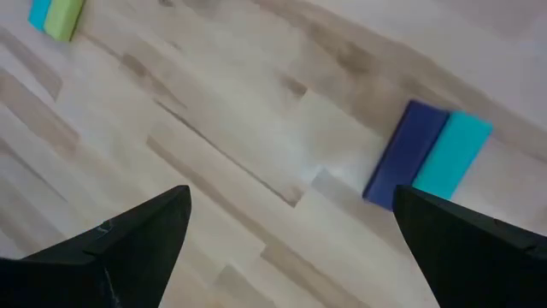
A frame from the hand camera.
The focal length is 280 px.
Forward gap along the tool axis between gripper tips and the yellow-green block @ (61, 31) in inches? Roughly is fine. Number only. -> 8
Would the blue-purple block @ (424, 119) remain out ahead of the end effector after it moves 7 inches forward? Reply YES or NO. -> NO
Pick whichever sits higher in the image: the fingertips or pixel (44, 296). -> the fingertips
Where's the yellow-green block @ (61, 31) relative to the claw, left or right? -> left
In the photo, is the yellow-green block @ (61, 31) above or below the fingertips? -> above
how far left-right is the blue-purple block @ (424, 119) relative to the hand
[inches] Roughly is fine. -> right by 3
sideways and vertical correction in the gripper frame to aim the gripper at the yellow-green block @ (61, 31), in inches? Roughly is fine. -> left by 9 / up by 3
